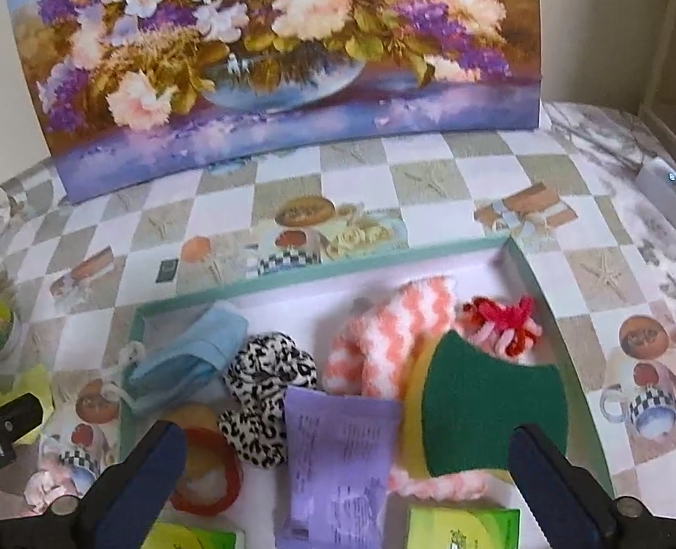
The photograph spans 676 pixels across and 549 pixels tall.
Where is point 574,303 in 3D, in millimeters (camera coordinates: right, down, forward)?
(185, 19, 261)

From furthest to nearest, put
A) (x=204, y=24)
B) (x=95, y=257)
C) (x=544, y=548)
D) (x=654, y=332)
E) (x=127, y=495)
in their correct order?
1. (x=95, y=257)
2. (x=204, y=24)
3. (x=654, y=332)
4. (x=544, y=548)
5. (x=127, y=495)

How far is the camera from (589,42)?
383mm

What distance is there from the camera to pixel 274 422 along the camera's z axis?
201 millimetres

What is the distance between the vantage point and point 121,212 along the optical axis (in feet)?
1.30

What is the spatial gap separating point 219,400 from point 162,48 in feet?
1.16

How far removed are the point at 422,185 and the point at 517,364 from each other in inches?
8.08

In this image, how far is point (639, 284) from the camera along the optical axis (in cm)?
26.1

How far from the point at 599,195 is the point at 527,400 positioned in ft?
0.86

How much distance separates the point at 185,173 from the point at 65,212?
194 mm

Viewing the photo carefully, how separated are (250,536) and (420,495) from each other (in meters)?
0.11

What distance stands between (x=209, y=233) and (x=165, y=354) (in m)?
0.16

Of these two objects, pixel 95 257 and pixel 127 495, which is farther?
pixel 95 257

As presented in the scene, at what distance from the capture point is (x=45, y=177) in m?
0.45

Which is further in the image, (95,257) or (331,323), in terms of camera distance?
(95,257)

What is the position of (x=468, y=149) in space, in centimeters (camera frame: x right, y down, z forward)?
(13.5, -13.2, 37.4)

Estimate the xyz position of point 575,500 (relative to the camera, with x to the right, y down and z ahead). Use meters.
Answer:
(0.051, 0.047, 0.060)

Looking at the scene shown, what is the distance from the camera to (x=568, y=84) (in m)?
0.43

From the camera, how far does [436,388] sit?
6.78 inches

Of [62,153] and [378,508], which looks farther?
[62,153]

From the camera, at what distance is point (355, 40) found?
0.34m

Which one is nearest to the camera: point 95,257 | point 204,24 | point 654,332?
point 654,332

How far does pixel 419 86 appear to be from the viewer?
367mm
